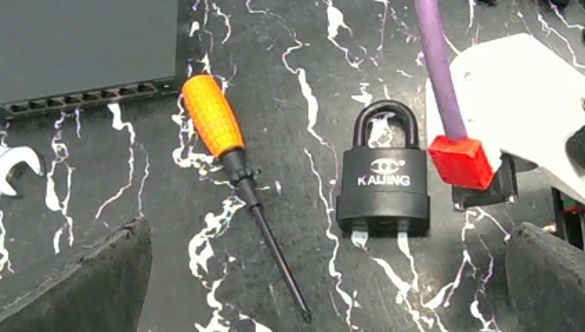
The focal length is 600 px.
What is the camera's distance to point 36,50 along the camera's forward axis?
1.520 ft

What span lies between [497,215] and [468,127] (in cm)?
16.4

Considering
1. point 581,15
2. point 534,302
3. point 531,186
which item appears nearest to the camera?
point 534,302

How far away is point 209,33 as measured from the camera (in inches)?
18.28

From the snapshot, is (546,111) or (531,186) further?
(531,186)

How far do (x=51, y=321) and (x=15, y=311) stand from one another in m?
0.01

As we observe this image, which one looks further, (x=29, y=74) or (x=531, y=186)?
(x=29, y=74)

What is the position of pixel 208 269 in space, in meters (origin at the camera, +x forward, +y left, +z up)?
(0.392, 0.053, -0.067)

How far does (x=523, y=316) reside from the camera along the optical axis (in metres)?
0.13

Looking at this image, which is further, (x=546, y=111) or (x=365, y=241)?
(x=365, y=241)

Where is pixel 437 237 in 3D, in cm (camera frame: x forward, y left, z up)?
(36.4, -9.0, -4.4)

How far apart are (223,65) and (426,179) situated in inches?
7.10

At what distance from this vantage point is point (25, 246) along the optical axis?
0.43 metres

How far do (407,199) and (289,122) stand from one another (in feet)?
0.36

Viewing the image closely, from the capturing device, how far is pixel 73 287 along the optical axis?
109 mm

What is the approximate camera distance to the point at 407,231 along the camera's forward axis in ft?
1.21

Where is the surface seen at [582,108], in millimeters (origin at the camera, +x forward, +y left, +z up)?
(238, -120, 24)

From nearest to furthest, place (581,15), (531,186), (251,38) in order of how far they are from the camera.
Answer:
(531,186) → (581,15) → (251,38)

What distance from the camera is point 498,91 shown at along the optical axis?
220 millimetres

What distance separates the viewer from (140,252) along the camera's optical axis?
14.7cm

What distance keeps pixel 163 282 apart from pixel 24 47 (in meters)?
0.22

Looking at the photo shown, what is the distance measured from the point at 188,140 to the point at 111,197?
67mm

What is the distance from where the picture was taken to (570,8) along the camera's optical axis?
0.40m
